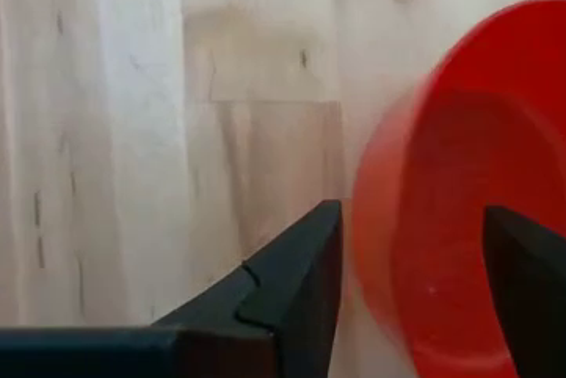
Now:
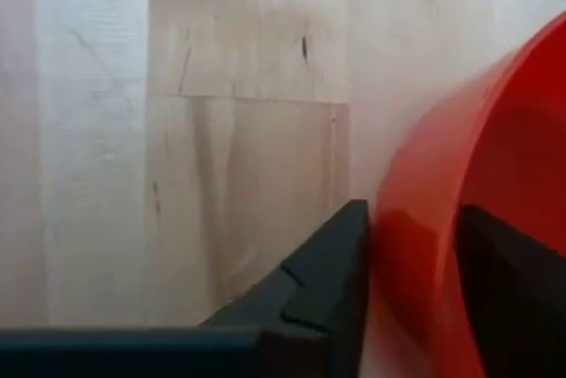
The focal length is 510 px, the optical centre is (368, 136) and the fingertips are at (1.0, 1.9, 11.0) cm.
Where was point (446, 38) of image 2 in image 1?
[417, 44]
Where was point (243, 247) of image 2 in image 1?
[264, 217]
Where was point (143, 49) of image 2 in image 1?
[180, 67]
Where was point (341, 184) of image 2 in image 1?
[337, 167]
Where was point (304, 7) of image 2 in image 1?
[301, 27]
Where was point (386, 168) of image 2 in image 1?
[360, 159]
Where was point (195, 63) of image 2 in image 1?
[219, 76]
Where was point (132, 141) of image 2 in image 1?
[176, 138]
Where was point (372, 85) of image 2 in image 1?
[358, 86]
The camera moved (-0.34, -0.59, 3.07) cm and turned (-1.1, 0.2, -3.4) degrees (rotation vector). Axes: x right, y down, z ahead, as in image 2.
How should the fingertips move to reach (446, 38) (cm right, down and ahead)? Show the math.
Match in image 1: (417, 44)
Lens distortion: small
Corrected for the turn = (417, 44) rotated by (1.1, -0.2, 3.4) degrees = (421, 37)
Shift in x = 421 - 446 = -25 px
Pixels from centre = 421 - 368 = 53 px
Depth = (focal length * move right - pixels from centre * move ahead) / shift = (510 * (-0.34) - 53 * 3.07) / (-25) = (-173.4 - 162.71) / (-25) = -336.11 / (-25) = 13.4 cm
Right of the camera = (x - centre x) * depth / focal length = (446 - 368) * 13.4 / 510 = 2.0 cm
Down from the camera = (y - centre y) * depth / focal length = (38 - 136) * 13.4 / 510 = -2.6 cm
From the fingertips = (right, down, depth) - fingertips = (2.0, -2.6, 13.4) - (1.0, 1.9, 11.0) = (1.0, -4.5, 2.4) cm
Is that point where the fingertips would close? no
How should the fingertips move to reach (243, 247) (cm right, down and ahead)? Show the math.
Match in image 1: (264, 217)
Lens distortion: small
Corrected for the turn = (264, 217) rotated by (1.1, -0.2, 3.4) degrees = (258, 201)
Shift in y = 201 - 247 = -46 px
Pixels from centre = 201 - 136 = 65 px
Depth = (focal length * move down - pixels from centre * move ahead) / shift = (510 * (-0.59) - 65 * 3.07) / (-46) = (-300.9 - 199.55) / (-46) = -500.45 / (-46) = 10.9 cm
Right of the camera = (x - centre x) * depth / focal length = (243 - 368) * 10.9 / 510 = -2.7 cm
Down from the camera = (y - centre y) * depth / focal length = (247 - 136) * 10.9 / 510 = 2.4 cm
From the fingertips = (right, down, depth) - fingertips = (-2.7, 2.4, 10.9) - (1.0, 1.9, 11.0) = (-3.7, 0.5, -0.1) cm
Is that point where the fingertips would close? maybe
